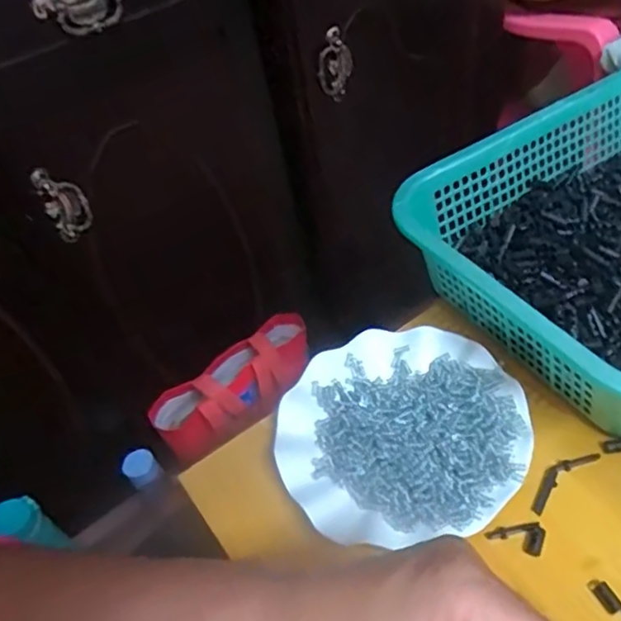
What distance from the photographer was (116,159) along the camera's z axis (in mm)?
697

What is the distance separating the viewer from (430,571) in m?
0.24

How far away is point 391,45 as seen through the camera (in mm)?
770

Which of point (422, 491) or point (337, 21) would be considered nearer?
point (422, 491)

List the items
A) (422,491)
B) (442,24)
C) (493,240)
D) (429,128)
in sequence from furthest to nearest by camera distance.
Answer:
(429,128), (442,24), (493,240), (422,491)

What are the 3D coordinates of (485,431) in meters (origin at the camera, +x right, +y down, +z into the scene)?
(0.127, 0.088, 0.441)

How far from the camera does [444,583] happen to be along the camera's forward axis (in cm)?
23.9

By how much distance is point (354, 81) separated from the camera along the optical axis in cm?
78.7

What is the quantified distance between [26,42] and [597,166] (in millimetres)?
553

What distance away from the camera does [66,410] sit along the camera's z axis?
0.91 metres

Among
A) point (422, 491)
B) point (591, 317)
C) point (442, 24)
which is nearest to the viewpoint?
point (422, 491)

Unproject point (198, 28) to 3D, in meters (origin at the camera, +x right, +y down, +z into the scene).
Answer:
(-0.111, -0.286, 0.656)

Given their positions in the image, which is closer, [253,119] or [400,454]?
[400,454]

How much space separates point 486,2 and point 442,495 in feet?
2.40

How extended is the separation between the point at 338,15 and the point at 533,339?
0.47 m

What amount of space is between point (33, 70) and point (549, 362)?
516mm

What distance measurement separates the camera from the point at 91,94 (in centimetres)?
63.7

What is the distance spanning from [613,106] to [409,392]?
0.38 m

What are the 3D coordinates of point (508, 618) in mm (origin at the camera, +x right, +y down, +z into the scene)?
(77, 119, 235)

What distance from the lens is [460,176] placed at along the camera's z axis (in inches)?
21.67

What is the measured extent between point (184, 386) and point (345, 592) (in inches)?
26.13

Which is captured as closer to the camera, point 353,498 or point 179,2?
point 353,498

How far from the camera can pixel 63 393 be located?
2.926 ft
